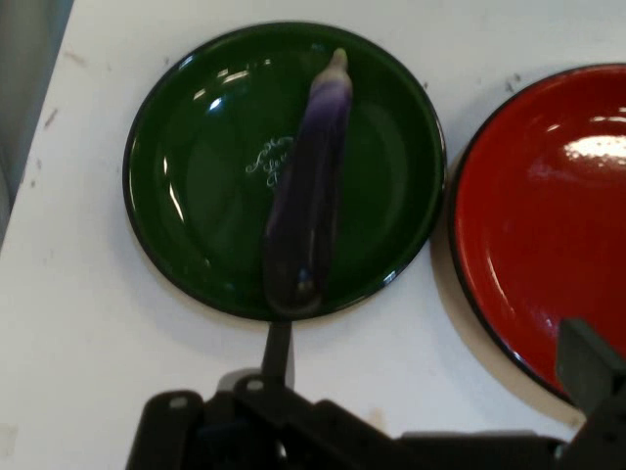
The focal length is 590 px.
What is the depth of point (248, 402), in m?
0.120
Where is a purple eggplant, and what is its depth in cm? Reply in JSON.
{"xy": [300, 229], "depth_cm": 36.0}
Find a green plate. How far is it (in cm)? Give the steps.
Pixel: (213, 131)
Edge pixels: (123, 187), (444, 153)
Size in pixels = √((444 − 123)² + (187 − 153)²) = 323 px
Actual size ≈ 22.1 cm
Distance = focal length × actual size ÷ size in pixels = 590 × 22.1 ÷ 323 = 40.4 cm
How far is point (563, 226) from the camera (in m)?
0.406
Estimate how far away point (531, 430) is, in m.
0.361
